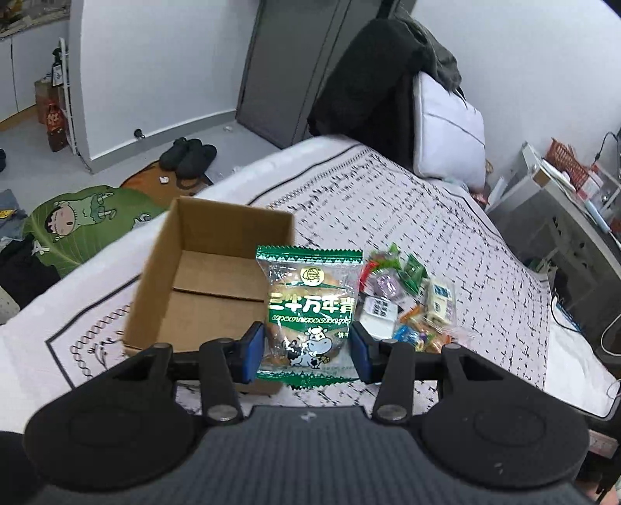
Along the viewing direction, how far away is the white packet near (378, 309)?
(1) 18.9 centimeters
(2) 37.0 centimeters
(2)
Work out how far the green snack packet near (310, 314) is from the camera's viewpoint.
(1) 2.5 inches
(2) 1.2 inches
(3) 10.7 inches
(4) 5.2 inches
(4)
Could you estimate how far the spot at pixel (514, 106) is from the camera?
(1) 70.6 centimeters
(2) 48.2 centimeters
(1)
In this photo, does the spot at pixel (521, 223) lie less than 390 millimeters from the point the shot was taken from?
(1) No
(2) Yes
(1)
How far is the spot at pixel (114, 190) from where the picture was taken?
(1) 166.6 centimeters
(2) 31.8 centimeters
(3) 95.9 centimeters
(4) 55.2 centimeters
(3)
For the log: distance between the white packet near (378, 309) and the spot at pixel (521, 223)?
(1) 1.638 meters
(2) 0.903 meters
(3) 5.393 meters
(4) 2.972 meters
(2)
